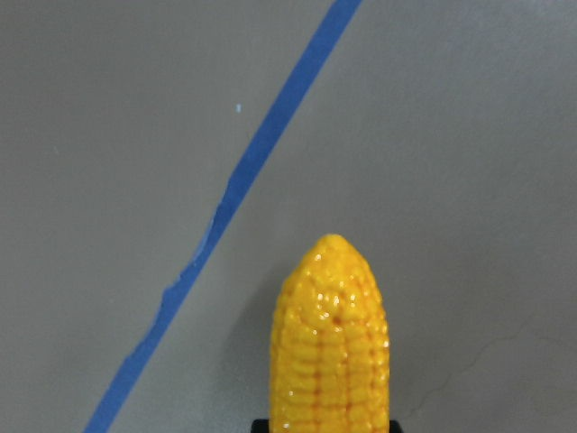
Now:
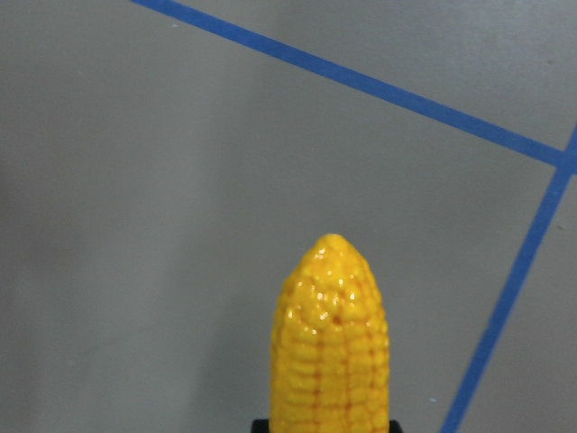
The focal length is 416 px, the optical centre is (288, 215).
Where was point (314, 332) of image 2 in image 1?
moved
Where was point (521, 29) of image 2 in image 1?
out of view
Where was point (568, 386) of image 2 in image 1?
[461, 120]
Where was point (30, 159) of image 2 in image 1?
out of view
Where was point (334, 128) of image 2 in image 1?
out of view
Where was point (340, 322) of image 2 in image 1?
moved
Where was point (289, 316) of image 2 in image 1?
moved
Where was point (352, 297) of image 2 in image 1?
moved
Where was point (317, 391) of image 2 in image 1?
moved
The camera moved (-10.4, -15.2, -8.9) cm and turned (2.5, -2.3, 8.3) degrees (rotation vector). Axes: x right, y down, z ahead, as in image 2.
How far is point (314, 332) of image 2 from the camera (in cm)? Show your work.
Same point in image 1: it moved, so can't triangulate
Depth by eye ≈ 13.1 cm
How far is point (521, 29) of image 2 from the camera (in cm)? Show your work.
Same point in image 1: out of view, so can't triangulate
Depth by eye ≈ 25.2 cm
